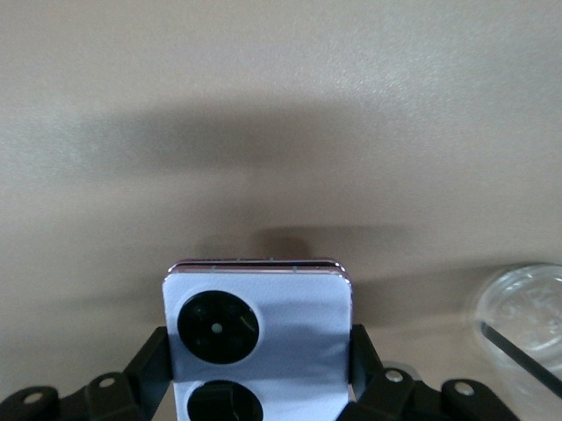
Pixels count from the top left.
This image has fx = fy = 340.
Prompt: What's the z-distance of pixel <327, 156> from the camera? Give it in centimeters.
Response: 16.2 cm

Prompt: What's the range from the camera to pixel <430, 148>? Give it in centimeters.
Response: 15.7 cm

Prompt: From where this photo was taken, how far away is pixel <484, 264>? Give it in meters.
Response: 0.171 m

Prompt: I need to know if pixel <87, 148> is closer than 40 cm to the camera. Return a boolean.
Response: true

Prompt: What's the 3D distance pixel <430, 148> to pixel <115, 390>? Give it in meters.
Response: 0.156 m

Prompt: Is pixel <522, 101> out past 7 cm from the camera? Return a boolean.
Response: true

